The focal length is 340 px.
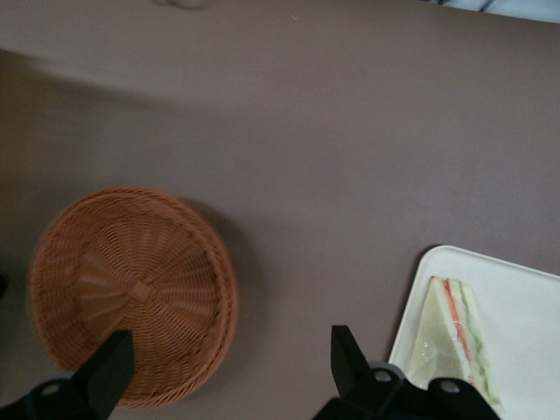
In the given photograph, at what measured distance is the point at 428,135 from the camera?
443 millimetres

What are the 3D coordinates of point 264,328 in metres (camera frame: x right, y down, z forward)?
(-0.025, 0.160, 0.475)

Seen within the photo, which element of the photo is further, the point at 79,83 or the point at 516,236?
the point at 79,83

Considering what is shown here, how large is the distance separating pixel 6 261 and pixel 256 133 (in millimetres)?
435

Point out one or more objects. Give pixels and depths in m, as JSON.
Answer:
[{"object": "tray", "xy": [525, 298], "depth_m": 0.430}]

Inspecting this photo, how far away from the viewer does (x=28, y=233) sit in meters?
0.516

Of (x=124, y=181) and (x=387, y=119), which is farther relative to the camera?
(x=124, y=181)

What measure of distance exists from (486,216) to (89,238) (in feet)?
1.787

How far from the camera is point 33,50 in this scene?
50.8 centimetres

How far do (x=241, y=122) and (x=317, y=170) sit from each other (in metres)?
0.125

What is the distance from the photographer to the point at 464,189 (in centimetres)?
43.9

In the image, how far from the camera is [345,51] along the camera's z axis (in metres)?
0.454

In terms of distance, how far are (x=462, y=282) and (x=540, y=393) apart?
0.167 metres

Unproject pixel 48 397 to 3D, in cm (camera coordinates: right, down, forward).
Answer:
(-6.6, 5.2, 9.5)

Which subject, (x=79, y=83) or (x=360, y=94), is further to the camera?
(x=79, y=83)

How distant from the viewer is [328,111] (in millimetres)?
458

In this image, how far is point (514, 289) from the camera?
431 millimetres

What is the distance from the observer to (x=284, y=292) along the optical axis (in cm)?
47.0
